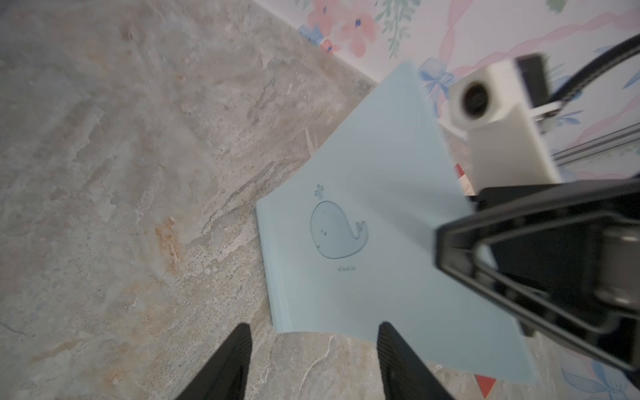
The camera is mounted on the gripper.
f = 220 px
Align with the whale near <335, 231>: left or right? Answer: The whale near <335, 231>? right.
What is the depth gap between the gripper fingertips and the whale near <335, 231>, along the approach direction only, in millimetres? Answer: Around 85 millimetres to go.
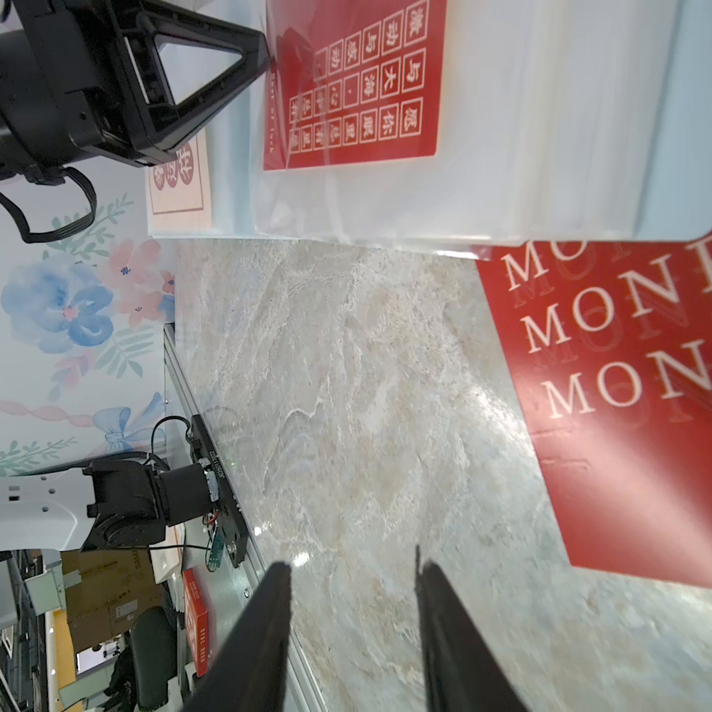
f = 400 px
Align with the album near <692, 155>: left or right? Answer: The album near <692, 155>? right.
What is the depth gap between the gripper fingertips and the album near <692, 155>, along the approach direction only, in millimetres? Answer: Around 47 millimetres to go.
